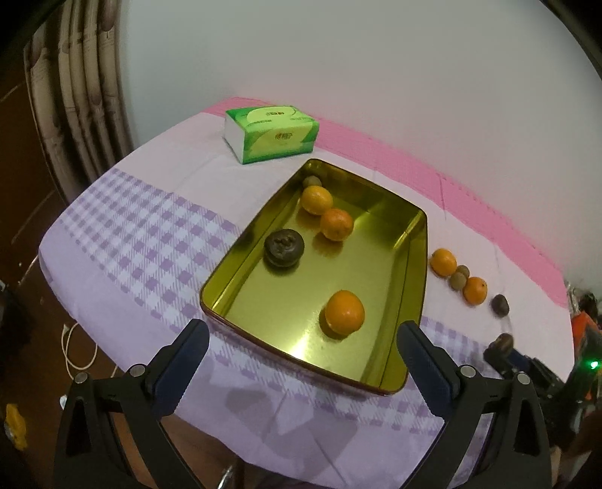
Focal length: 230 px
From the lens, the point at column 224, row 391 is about 16.2 centimeters away.
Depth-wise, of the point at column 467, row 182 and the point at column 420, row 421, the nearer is the point at column 420, row 421.
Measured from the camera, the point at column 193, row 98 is 56.2 centimeters away.
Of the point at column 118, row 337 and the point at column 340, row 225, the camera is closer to the point at column 118, row 337.
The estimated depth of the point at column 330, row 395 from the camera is 17.6 centimeters.
